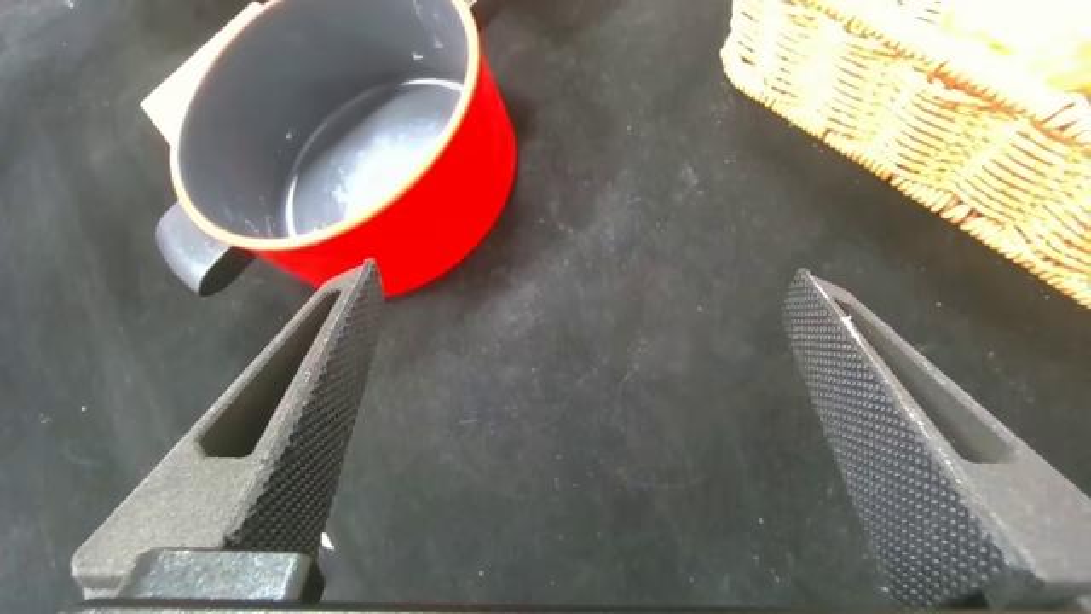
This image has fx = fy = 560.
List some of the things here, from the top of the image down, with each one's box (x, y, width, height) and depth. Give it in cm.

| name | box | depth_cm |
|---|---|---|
| wicker basket | [723, 0, 368, 307] | 17.6 |
| red pot | [157, 0, 360, 295] | 31.6 |

